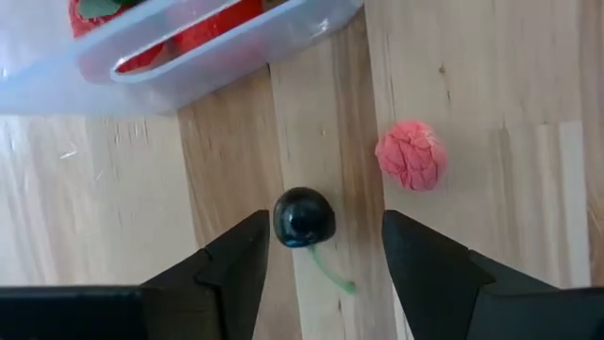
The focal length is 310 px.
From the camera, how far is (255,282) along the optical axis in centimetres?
8.5

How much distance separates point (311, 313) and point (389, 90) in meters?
0.105

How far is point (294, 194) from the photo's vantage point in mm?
127

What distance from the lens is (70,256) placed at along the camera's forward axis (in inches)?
5.60

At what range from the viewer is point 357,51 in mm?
130

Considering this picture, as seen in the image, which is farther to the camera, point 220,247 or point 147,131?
point 147,131

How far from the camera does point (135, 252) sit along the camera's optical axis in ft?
0.461

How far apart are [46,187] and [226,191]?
3.32 inches

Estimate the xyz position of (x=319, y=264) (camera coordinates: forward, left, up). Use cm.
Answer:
(13.6, -0.7, -4.1)

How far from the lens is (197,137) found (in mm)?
135

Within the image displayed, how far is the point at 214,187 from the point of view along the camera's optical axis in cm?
13.7

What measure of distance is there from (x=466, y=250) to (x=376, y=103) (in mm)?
75

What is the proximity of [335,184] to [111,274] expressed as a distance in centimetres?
11.3

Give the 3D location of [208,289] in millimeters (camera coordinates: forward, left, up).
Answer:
(55, 17, -21)

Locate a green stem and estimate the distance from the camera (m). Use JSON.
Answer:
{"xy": [327, 271], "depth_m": 0.136}

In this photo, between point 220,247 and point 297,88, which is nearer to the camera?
point 220,247

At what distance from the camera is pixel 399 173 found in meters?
0.117
